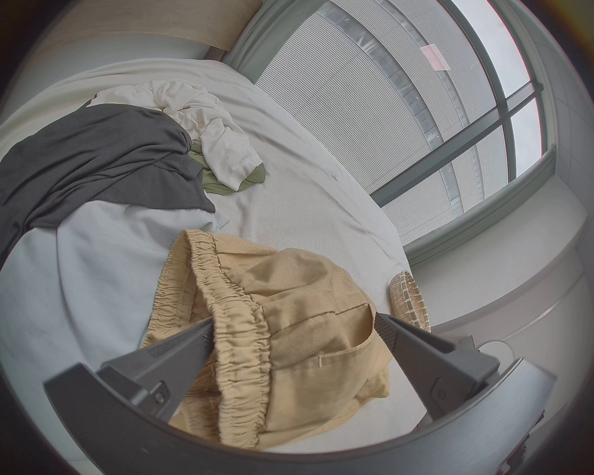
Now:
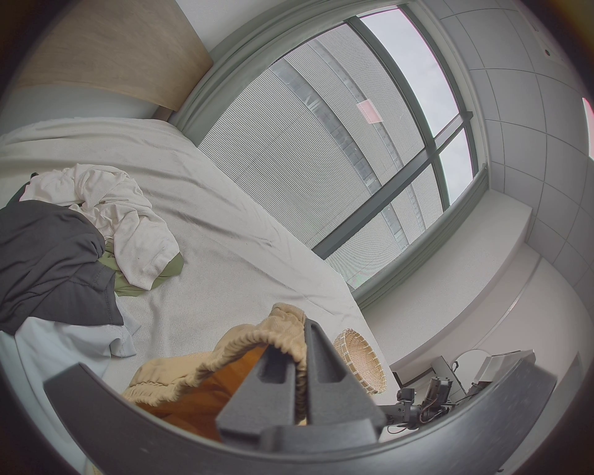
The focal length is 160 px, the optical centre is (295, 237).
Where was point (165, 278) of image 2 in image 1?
[250, 183]
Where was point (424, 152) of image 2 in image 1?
[495, 111]
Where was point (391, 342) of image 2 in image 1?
[429, 306]
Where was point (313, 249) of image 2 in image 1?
[370, 195]
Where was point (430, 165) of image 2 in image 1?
[500, 127]
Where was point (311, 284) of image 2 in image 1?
[371, 224]
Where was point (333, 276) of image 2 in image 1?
[388, 224]
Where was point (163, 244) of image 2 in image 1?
[249, 150]
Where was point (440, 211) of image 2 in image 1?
[504, 181]
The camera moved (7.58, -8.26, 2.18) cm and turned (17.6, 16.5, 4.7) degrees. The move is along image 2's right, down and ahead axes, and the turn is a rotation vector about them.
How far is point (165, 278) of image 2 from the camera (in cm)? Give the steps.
Same point in image 1: (250, 183)
Lens distortion: too large to triangulate
Estimated depth ≈ 25.0 cm
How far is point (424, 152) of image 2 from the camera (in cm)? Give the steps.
Same point in image 1: (495, 111)
Lens distortion: too large to triangulate
Estimated depth ≈ 119.5 cm
